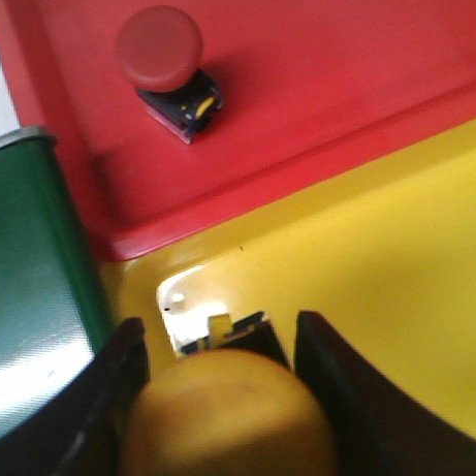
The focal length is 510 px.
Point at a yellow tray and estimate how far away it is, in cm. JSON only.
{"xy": [419, 249], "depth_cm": 27.0}
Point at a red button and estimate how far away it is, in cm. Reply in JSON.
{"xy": [160, 41], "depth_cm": 21.9}
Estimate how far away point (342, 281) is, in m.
0.270
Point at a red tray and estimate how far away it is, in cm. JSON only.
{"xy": [384, 63], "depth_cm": 28.9}
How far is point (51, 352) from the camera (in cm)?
20.7
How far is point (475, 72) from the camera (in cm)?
28.3
